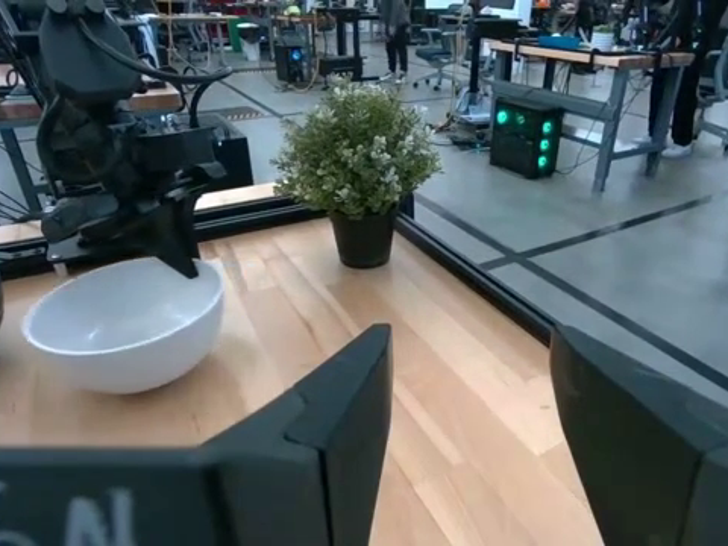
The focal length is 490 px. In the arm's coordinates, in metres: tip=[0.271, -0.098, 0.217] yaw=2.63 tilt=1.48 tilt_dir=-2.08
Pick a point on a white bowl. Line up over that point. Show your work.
White bowl: pixel (122, 328)
Going straight down, the gripper lands: below the image
Gap right in the image ≈ -0.283 m
Gap up in the image ≈ 0.294 m
Image right, in the arm's axes = (cos(yaw), sin(yaw)) = (cos(2.63), sin(2.63)) = (-0.872, 0.490)
Image up, in the arm's axes = (-sin(yaw), cos(yaw)) = (-0.490, -0.872)
Move = gap right × image right + gap up × image up = -0.283 × (-0.872, 0.490) + 0.294 × (-0.490, -0.872) = (0.103, -0.395) m
Target = tip + move = (0.271, -0.098) + (0.103, -0.395) = (0.374, -0.493) m
Length of the move = √(0.103² + (-0.395)²) = 0.408 m
Already lined up (within 0.02 m)? 0.408 ≥ 0.02, so no
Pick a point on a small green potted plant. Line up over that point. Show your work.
Small green potted plant: pixel (354, 161)
Going straight down, the gripper lands: below the image
Gap right in the image ≈ -0.076 m
Gap up in the image ≈ 0.426 m
Image right, in the arm's axes = (cos(yaw), sin(yaw)) = (cos(2.63), sin(2.63)) = (-0.872, 0.490)
Image up, in the arm's axes = (-sin(yaw), cos(yaw)) = (-0.490, -0.872)
Move = gap right × image right + gap up × image up = -0.076 × (-0.872, 0.490) + 0.426 × (-0.490, -0.872) = (-0.142, -0.409) m
Target = tip + move = (0.271, -0.098) + (-0.142, -0.409) = (0.129, -0.507) m
Length of the move = √((-0.142)² + (-0.409)²) = 0.433 m
Already lined up (within 0.02 m)? 0.433 ≥ 0.02, so no
